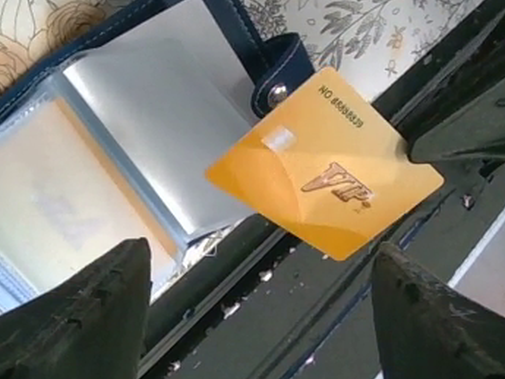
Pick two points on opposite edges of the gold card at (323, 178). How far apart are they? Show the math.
True size ≈ 5.3 cm
Endpoints: (278, 224), (384, 118)
Size in pixels = √((384 − 278)² + (224 − 118)²) = 150 px
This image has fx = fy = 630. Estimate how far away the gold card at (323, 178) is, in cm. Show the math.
Distance = focal length × true size ÷ size in pixels = 630 × 5.3 ÷ 150 = 22.3 cm
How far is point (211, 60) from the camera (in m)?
0.228
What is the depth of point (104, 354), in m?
0.105
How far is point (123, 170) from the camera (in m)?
0.243
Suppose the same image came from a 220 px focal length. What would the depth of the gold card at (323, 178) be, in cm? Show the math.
Distance = focal length × true size ÷ size in pixels = 220 × 5.3 ÷ 150 = 7.8 cm
